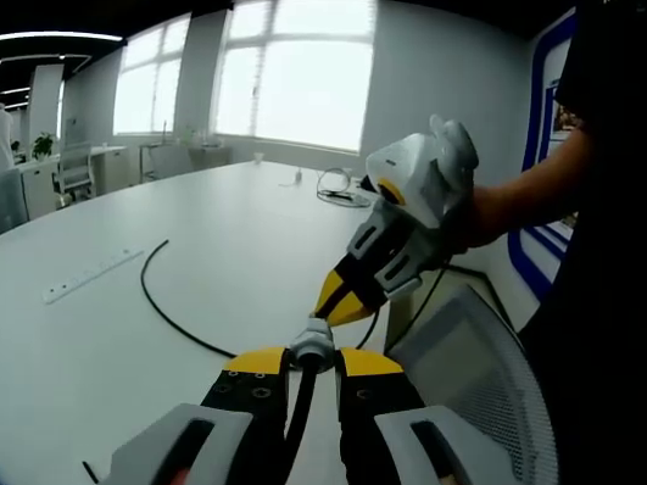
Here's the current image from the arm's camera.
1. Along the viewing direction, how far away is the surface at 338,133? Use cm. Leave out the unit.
232
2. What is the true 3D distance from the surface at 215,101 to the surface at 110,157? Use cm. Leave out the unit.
169
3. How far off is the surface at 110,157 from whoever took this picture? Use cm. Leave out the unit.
245
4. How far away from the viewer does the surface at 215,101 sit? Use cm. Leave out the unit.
254
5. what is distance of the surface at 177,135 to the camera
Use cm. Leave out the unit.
284
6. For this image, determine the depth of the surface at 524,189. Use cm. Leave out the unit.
20
